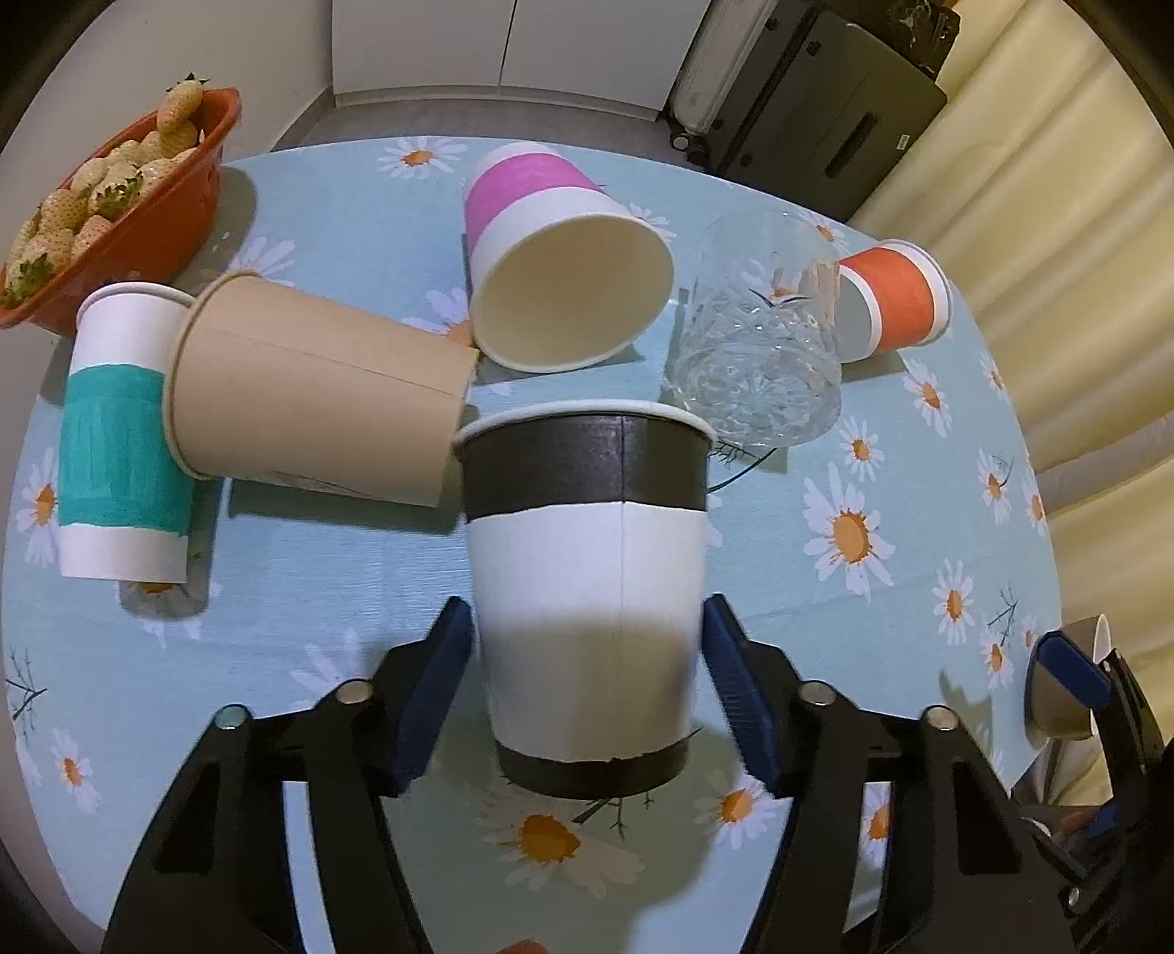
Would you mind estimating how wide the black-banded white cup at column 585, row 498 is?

About 5.6cm

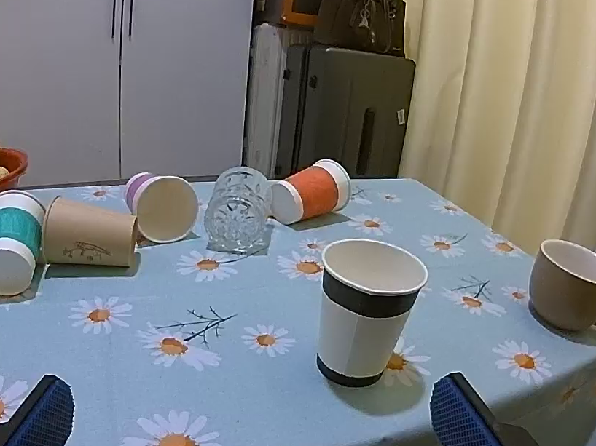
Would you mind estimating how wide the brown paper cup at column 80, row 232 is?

About 5.7cm

